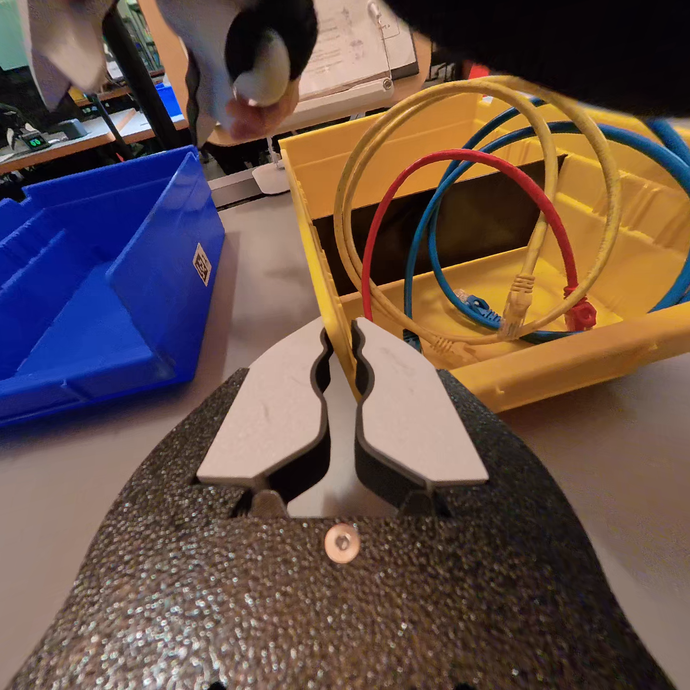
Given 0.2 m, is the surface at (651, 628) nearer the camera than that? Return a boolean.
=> true
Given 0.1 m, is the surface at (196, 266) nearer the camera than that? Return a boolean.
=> false
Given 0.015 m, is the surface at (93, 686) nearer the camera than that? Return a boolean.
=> false
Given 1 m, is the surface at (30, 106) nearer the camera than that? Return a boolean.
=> false
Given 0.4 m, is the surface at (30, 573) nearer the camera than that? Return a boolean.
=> true
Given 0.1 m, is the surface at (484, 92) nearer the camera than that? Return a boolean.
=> false
